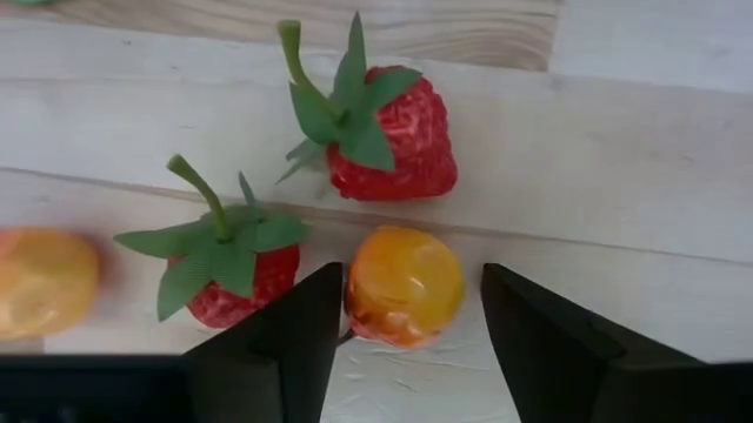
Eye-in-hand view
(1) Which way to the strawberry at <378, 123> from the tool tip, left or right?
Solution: Left, no doubt.
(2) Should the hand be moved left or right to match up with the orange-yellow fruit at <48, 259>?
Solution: Confirmed: left.
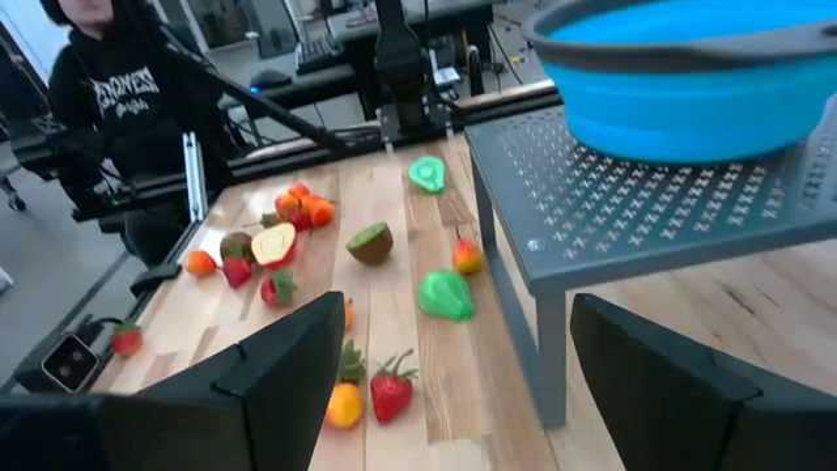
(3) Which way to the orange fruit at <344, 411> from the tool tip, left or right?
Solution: Left, no doubt.
